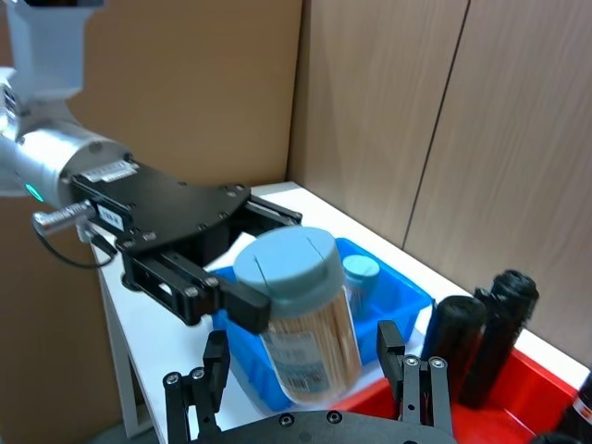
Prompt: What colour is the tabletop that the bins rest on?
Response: The tabletop is white.

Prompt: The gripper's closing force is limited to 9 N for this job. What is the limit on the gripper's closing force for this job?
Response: The closing force is limited to 9 N.

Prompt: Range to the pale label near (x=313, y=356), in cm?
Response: 16.7 cm

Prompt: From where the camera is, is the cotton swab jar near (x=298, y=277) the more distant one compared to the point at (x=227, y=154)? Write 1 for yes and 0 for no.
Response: 0

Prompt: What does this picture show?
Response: A robot arm's black gripper holds a clear container of thin sticks above a table with a blue bin and a red bin holding black bottles, while another gripper's fingers show at the bottom edge.

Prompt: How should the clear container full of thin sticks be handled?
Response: Grip gently and keep it upright.

